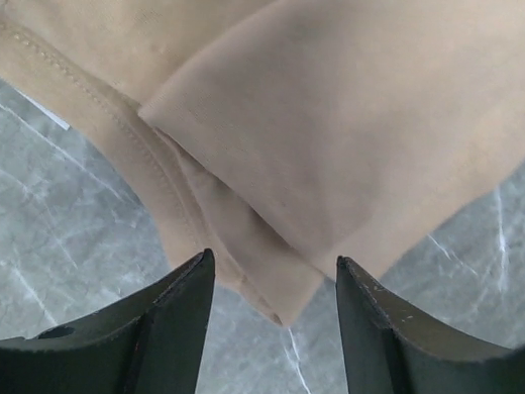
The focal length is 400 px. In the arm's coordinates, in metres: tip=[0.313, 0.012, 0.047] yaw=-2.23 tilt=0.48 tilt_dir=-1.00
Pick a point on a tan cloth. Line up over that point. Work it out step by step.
Tan cloth: at (328, 112)
Spot straight below the gripper: (266, 227)
Error right in the image ≈ 0.027 m
Error up in the image ≈ 0.050 m
Image right, in the arm's axes = (cos(yaw), sin(yaw)) = (cos(-2.23), sin(-2.23)) = (-0.612, -0.790)
Image up, in the arm's axes = (-sin(yaw), cos(yaw)) = (0.790, -0.612)
Move = error right * image right + error up * image up = 0.027 * (-0.612, -0.790) + 0.050 * (0.790, -0.612) = (0.023, -0.052) m
Goal = tip + move = (0.313, 0.012) + (0.023, -0.052) = (0.336, -0.040) m
Length of the move = sqrt(0.023^2 + (-0.052)^2) = 0.057 m
Lined up before moving (within 0.02 m)? 0.057 >= 0.02, so no
